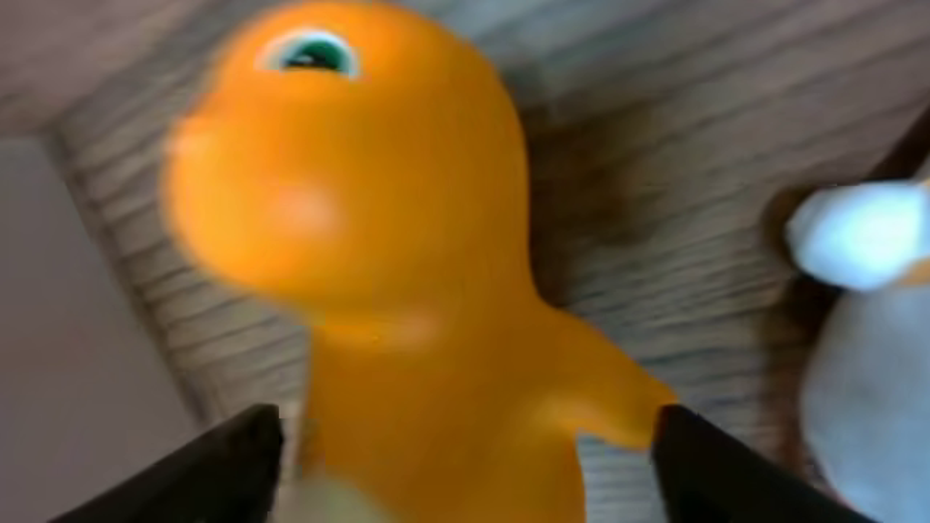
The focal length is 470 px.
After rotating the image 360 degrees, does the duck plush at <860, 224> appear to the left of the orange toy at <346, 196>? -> no
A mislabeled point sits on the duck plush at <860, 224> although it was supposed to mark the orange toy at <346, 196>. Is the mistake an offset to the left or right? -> right
